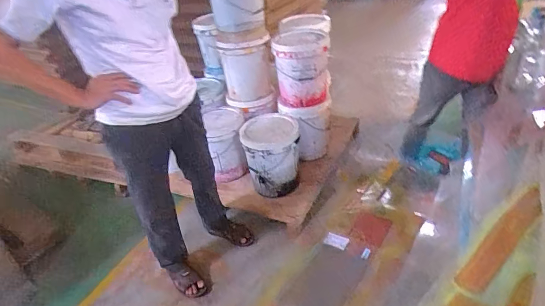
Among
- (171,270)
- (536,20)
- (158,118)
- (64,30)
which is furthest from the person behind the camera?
(536,20)

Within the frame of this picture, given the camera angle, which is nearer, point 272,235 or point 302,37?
point 272,235

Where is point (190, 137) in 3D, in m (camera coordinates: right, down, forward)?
(-0.305, -0.057, 1.368)

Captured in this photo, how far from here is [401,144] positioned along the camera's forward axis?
2.01 meters

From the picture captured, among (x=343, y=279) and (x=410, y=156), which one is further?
(x=410, y=156)

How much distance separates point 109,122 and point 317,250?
0.99 metres

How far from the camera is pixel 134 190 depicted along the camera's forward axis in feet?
5.00

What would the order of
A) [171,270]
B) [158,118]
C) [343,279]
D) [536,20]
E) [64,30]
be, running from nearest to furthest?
[64,30] → [158,118] → [343,279] → [171,270] → [536,20]

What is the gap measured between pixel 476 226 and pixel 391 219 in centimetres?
99.8

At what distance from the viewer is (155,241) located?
1.73 meters

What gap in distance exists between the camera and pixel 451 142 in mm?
1895

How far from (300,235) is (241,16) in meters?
1.17

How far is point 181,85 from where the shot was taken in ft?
4.04

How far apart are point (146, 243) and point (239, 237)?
17.58 inches

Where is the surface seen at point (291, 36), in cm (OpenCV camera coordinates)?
(10.7, -65.1, 206.6)

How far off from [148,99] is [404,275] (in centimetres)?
112.5

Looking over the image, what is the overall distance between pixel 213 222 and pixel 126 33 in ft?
3.30

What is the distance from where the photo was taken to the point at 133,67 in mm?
1117

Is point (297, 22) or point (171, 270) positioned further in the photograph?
point (297, 22)

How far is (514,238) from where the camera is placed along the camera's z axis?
2.310 ft

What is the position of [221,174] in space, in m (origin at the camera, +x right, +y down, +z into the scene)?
(-0.281, 0.116, 2.036)

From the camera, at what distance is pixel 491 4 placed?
144.2 centimetres

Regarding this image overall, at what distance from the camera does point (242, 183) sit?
6.534 ft
